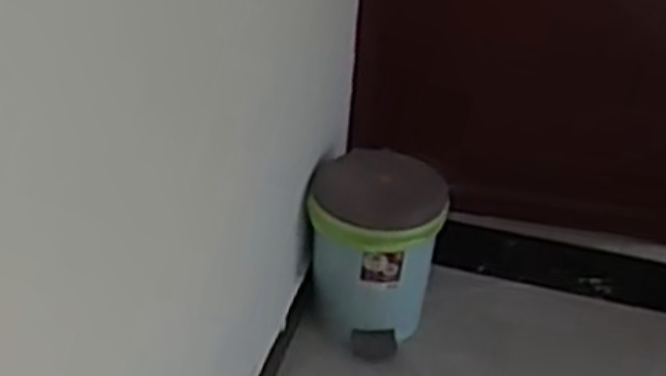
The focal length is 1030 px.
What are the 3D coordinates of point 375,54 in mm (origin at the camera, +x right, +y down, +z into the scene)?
(87, -271, 2115)

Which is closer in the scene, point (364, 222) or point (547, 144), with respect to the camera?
point (364, 222)

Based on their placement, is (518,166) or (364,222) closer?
(364,222)

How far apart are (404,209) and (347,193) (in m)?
0.110

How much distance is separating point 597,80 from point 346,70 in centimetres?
51.2

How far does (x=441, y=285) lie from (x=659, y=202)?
49.6cm

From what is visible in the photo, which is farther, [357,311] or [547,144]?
[547,144]

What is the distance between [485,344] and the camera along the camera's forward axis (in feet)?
6.893

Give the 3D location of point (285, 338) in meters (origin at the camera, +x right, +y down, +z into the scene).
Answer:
(-0.089, 0.280, 1.903)

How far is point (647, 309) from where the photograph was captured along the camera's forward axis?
2.200 meters

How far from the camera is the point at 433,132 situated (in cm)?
217.0

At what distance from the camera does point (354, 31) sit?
2.071m

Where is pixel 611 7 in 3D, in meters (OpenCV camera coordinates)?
(0.551, -0.355, 2.036)

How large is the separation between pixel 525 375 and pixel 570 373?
97 mm

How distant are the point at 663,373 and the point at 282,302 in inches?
31.45

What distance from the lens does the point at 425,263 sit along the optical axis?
6.443ft

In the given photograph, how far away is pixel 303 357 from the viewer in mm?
1908

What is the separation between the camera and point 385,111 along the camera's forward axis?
7.075 feet

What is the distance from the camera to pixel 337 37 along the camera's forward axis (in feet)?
6.770

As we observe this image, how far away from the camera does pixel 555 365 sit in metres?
2.076

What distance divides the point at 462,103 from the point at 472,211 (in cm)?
23.8
